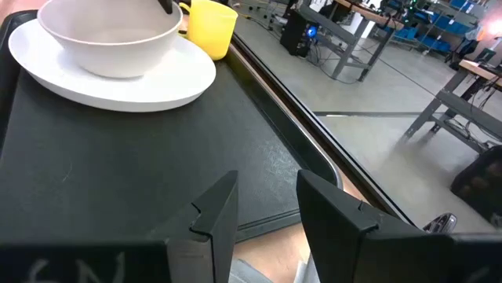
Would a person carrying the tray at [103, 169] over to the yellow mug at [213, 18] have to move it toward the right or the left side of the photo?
Right.
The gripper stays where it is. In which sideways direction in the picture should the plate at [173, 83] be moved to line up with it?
Right.
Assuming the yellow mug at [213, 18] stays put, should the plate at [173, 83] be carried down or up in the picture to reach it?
Up.
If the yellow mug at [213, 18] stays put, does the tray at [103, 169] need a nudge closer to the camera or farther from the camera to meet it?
Farther.
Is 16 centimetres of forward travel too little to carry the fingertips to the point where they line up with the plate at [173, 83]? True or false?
True.
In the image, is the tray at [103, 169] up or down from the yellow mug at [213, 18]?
Down.
